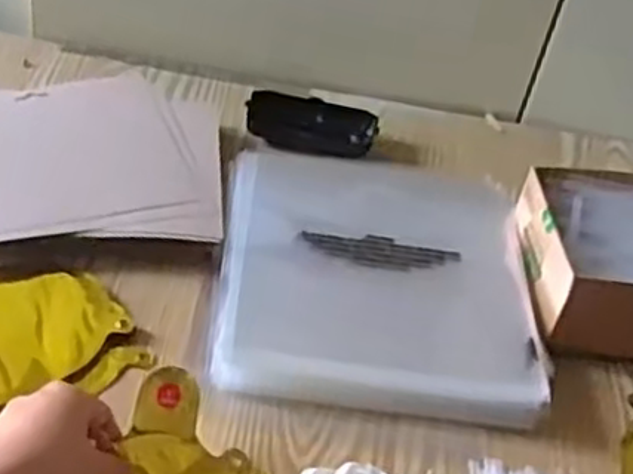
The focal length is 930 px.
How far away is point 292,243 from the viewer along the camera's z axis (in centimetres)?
67.8

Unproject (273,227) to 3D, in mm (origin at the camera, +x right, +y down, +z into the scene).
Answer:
(-32, -7, 683)

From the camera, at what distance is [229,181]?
28.51 inches

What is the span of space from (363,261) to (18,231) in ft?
0.82

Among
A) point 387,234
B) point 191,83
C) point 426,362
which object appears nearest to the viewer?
point 426,362

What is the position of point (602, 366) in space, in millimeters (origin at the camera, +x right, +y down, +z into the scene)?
(195, 90, 669)

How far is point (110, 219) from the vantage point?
68.3cm

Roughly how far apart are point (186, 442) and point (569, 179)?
0.35m

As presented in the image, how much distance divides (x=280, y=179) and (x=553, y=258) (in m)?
0.21

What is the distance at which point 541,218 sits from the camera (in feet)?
2.23

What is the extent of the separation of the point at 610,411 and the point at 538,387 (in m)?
0.06

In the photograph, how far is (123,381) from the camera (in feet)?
1.93

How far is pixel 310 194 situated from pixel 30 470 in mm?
347

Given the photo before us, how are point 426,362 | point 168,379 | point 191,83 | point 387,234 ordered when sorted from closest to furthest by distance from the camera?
1. point 168,379
2. point 426,362
3. point 387,234
4. point 191,83

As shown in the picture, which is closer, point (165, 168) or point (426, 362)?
point (426, 362)

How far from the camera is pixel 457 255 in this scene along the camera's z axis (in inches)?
27.46

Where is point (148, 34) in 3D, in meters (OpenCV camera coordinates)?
(-0.162, -0.195, 0.888)

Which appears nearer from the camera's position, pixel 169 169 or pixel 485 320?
pixel 485 320

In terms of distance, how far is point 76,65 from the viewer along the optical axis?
2.778 ft

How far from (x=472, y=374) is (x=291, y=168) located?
22.0 cm

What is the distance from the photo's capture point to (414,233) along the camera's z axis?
0.71 meters

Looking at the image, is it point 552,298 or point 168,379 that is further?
point 552,298

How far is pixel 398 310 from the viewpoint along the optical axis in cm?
65.1
